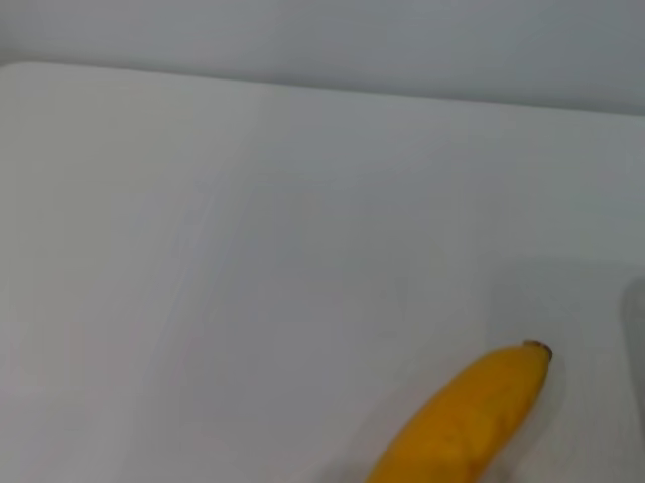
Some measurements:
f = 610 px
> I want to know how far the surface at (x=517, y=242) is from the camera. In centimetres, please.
approx. 38.5 cm
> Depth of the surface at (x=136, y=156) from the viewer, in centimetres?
approx. 43.2 cm
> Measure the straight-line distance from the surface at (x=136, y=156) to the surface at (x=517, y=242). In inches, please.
approx. 10.3 in
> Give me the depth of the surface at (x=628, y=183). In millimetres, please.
approx. 419 mm
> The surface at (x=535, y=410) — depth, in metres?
approx. 0.321 m
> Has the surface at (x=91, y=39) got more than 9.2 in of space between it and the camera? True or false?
true
